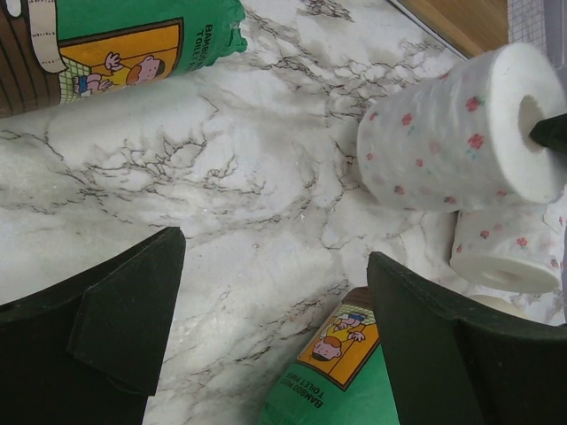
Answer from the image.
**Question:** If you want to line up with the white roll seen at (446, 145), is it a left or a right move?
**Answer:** Right

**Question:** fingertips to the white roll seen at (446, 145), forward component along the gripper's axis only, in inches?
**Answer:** ~3.9in

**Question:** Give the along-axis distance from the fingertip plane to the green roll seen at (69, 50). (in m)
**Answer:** ~0.055m

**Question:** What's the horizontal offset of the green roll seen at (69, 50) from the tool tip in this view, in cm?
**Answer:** Left by 7.9cm

